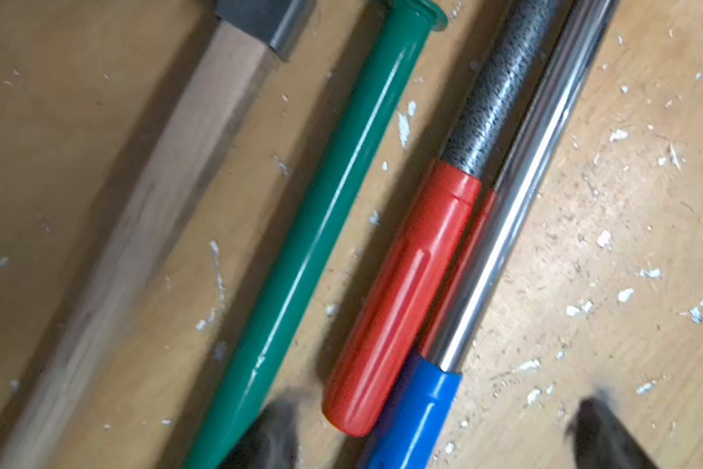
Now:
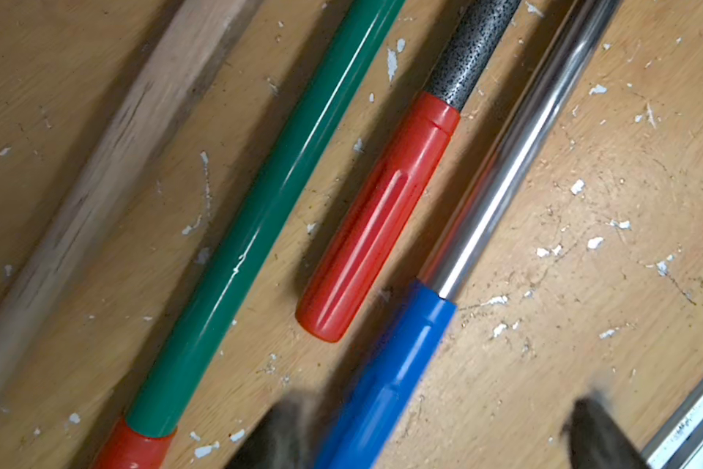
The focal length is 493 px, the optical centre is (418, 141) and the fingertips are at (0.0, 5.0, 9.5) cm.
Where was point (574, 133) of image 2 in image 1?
[597, 183]
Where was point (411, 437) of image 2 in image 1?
out of view
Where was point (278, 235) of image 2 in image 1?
[298, 325]
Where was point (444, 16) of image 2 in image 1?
[456, 74]
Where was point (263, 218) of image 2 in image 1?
[281, 310]
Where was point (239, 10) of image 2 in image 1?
[242, 95]
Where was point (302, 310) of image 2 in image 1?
[330, 402]
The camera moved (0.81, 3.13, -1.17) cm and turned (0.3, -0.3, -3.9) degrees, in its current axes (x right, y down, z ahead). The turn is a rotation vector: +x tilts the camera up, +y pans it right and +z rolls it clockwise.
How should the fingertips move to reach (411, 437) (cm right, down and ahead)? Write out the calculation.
In image 1: out of view, so can't triangulate
Depth ~ 24.6 cm
Right of the camera ~ -0.4 cm
Down from the camera ~ 13.8 cm
From the fingertips = (right, down, depth) - fingertips = (-0.4, 13.8, 24.6) - (0.0, 5.0, 9.5) = (-0.4, 8.8, 15.1) cm
Between the fingers? no
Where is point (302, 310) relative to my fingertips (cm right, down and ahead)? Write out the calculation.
In image 1: (330, 402)
Lens distortion: small
Corrected for the turn = (330, 402) rotated by (-0.3, 0.3, 3.9) degrees = (315, 399)
Shift in y = 399 - 310 = 89 px
Pixels from centre = 399 - 141 = 258 px
Depth = (focal length * move down - pixels from centre * move ahead) / shift = (493 * 3.13 - 258 * (-1.17)) / 89 = (1543.09 - (-301.86)) / 89 = 1844.95 / 89 = 20.7 cm
Right of the camera ~ -4.9 cm
Down from the camera ~ 6.6 cm
From the fingertips = (right, down, depth) - fingertips = (-4.9, 6.6, 20.7) - (0.0, 5.0, 9.5) = (-4.9, 1.6, 11.2) cm
Between the fingers? no
